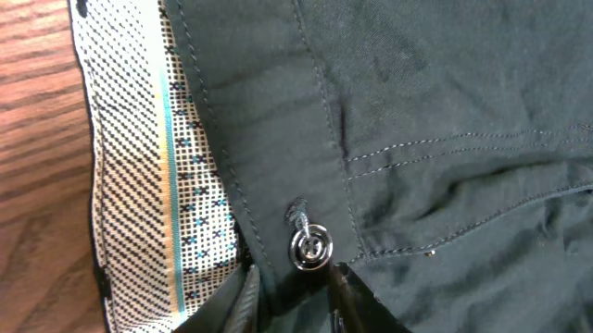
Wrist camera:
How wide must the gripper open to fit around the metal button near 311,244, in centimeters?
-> 1.4 cm
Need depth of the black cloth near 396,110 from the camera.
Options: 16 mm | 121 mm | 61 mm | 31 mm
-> 121 mm
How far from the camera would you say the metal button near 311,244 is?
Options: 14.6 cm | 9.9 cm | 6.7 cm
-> 9.9 cm
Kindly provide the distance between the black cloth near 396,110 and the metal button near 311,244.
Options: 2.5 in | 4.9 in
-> 2.5 in
